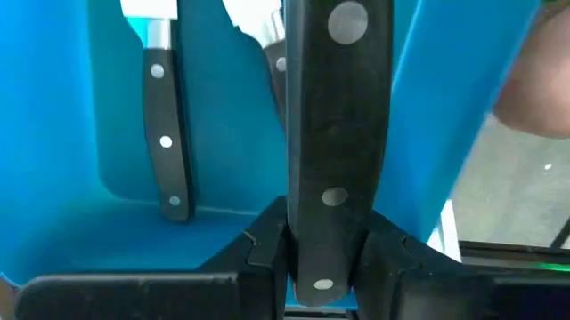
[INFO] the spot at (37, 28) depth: 0.119 metres.
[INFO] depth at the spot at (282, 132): 0.172 metres.
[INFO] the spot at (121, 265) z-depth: 0.140 metres.
